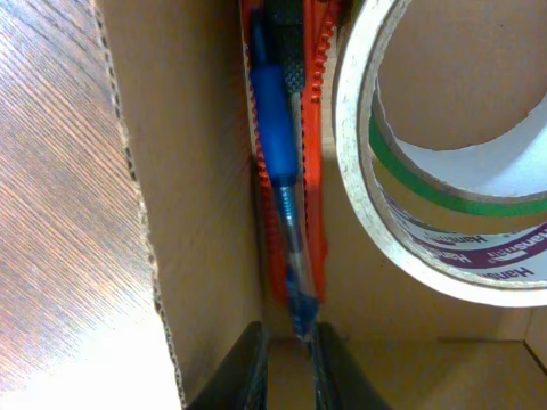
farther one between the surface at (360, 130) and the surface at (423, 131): The surface at (423, 131).
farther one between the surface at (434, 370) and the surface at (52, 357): The surface at (52, 357).
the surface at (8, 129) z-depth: 0.162 m.
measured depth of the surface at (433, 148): 0.147 m.
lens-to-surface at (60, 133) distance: 0.161 m.
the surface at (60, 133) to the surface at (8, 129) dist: 0.023 m.
